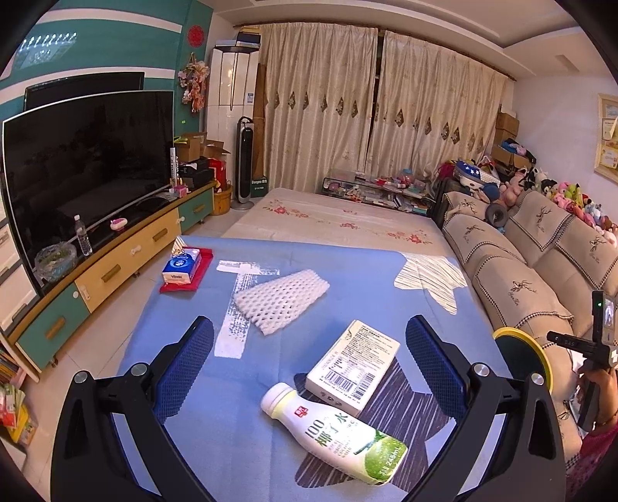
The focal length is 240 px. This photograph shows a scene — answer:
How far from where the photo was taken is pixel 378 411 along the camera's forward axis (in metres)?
0.23

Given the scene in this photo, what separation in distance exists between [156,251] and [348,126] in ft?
7.80

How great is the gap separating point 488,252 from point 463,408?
1.67m

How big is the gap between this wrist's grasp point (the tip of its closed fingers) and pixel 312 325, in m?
0.22

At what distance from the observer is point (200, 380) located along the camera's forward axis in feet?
0.78

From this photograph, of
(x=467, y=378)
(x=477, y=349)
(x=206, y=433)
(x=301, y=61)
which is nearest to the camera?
(x=467, y=378)

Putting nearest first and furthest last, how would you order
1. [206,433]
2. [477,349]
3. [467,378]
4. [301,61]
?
1. [467,378]
2. [206,433]
3. [477,349]
4. [301,61]

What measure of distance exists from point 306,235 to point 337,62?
2.10 meters

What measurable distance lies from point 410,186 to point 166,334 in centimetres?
268.1

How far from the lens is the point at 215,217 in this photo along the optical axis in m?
2.16

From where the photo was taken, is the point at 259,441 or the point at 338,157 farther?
the point at 338,157

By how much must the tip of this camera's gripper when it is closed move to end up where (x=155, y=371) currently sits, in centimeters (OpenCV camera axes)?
(-5.1, 0.5, -6.9)

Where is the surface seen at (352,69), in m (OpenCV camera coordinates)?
(0.515, -2.095, 2.049)

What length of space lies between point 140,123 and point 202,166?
0.76 metres

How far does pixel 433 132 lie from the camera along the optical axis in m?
2.19

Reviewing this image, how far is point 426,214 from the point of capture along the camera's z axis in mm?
2341

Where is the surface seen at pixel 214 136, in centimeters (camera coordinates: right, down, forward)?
(-96.2, -123.7, 214.8)

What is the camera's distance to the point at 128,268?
3.894 ft

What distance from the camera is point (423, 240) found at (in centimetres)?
184.2

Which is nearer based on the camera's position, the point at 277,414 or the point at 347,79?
the point at 277,414

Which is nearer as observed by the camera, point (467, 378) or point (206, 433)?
point (467, 378)

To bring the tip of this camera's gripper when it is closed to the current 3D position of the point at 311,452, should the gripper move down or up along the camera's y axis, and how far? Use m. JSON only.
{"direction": "down", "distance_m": 0.151}

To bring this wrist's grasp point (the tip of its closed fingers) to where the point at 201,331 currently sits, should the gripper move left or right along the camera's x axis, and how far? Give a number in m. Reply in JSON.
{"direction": "left", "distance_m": 0.046}

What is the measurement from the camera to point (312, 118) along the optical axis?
2.42 meters

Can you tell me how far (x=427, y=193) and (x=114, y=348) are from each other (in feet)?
10.02

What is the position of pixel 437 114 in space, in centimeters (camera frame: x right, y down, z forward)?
(150.5, -160.1, 207.0)

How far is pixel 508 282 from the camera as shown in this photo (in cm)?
96.1
